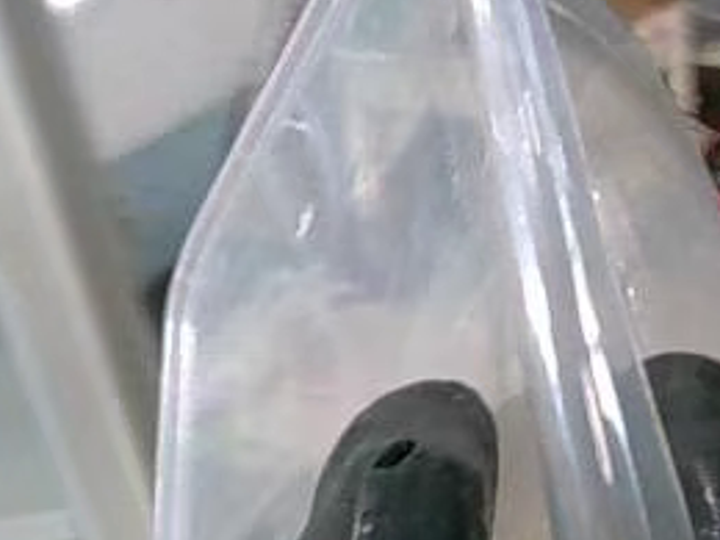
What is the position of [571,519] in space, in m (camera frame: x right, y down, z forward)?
(0.014, 0.016, 0.073)

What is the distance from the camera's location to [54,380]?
78.7cm

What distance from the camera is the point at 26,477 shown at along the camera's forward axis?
86.1 centimetres

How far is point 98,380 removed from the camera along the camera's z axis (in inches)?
31.91

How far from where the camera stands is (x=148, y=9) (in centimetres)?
93.0

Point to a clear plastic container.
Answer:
(419,328)

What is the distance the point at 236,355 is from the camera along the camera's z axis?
176 millimetres

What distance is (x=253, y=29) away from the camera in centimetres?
110.7

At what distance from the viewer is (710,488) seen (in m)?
0.07

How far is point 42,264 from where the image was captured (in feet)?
2.53

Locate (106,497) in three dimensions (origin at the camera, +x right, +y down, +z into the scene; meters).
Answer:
(-0.182, 0.166, 0.836)

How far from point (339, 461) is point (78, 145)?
0.75 meters
